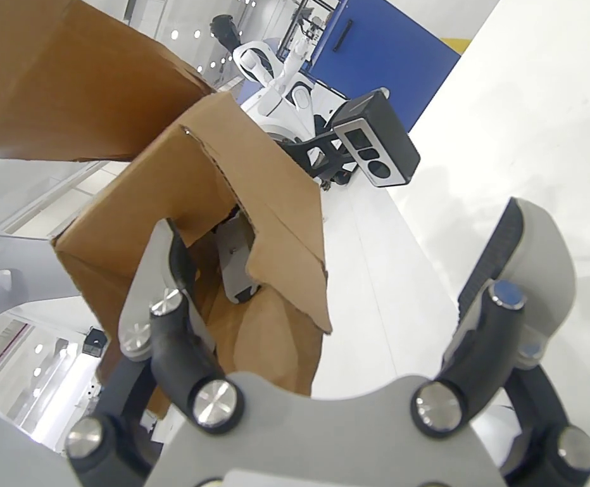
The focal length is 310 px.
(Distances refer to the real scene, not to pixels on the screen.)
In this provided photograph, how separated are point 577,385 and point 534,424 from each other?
0.210 metres

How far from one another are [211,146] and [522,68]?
44.7 cm

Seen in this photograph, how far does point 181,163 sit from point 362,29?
1334 mm

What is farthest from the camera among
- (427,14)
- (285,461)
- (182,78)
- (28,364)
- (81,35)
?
(28,364)

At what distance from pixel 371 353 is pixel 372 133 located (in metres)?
1.535

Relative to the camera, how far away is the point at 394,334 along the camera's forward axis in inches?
57.40

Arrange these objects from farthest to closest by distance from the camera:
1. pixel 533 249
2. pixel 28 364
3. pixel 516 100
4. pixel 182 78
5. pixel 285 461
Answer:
1. pixel 28 364
2. pixel 516 100
3. pixel 182 78
4. pixel 533 249
5. pixel 285 461

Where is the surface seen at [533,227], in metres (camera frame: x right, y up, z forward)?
(0.067, 0.004, 0.079)

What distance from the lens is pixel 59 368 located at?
5.315m

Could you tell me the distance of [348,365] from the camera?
170.3 cm

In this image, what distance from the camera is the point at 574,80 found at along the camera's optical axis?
272 mm

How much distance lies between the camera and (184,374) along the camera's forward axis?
0.072 m

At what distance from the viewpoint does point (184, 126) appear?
0.106 m

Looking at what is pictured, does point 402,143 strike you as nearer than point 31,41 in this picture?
No

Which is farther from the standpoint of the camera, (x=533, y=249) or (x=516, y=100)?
(x=516, y=100)

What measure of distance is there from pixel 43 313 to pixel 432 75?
5.741 m

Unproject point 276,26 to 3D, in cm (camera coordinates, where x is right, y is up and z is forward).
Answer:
(-32.0, 415.5, 538.5)

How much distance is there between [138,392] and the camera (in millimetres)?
84

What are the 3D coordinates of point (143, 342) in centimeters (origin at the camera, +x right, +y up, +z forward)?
(-3.9, -2.6, 8.7)

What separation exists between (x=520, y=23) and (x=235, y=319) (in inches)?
21.47

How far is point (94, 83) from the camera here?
11.4 cm

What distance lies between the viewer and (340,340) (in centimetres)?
187.5

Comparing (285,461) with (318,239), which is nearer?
(285,461)
